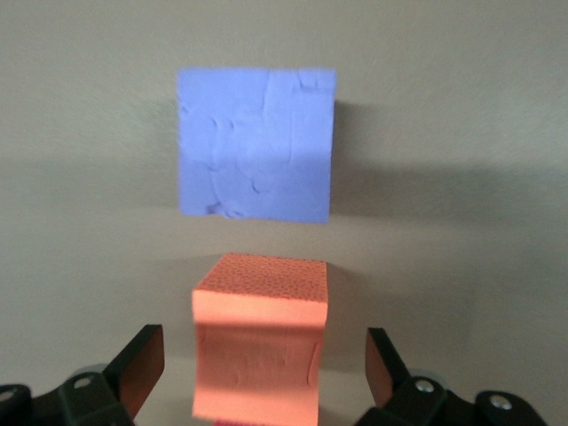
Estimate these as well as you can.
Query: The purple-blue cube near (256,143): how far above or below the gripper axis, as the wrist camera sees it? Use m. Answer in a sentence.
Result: Offset is 0.093 meters up.
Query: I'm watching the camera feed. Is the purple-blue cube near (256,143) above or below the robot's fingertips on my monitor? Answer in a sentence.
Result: In the image, the purple-blue cube near (256,143) is above the robot's fingertips.
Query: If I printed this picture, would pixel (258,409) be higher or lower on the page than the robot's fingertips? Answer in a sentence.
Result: Pixel (258,409) is lower in the picture.
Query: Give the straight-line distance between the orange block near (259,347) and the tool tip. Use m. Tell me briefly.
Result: Close to 0.015 meters.
